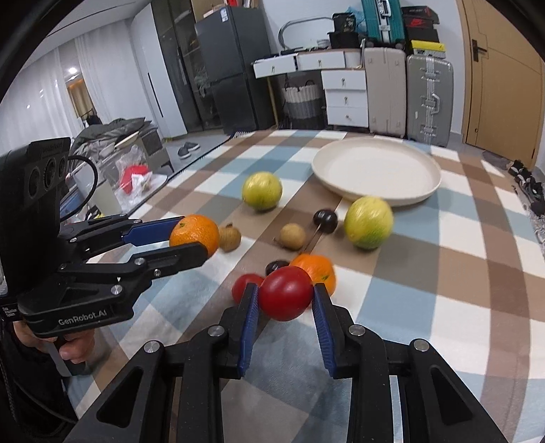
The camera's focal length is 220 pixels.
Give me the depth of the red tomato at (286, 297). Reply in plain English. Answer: The red tomato at (286, 297) has a depth from the camera of 104 millimetres.
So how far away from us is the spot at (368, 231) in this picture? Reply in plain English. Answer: Seen from the camera, the spot at (368, 231) lies at a depth of 176 millimetres.
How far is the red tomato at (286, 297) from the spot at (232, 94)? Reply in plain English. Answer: The segment joining the red tomato at (286, 297) and the spot at (232, 94) has a length of 2291 millimetres.
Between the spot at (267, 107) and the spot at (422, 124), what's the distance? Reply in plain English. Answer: A string stretched from the spot at (267, 107) to the spot at (422, 124) would measure 1450 millimetres.
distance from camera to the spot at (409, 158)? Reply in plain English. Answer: The z-distance from the camera to the spot at (409, 158) is 304 millimetres.
